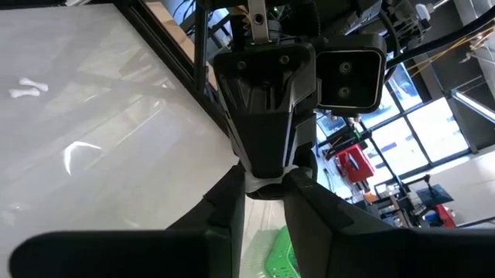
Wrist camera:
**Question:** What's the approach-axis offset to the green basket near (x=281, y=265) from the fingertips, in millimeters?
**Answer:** Close to 234 millimeters.

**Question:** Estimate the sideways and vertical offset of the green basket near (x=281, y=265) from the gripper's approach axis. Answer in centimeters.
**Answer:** The gripper should go 5.0 centimeters right and 30.6 centimeters down.

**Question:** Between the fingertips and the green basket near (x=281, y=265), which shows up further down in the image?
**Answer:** In the image, the green basket near (x=281, y=265) appears further down.

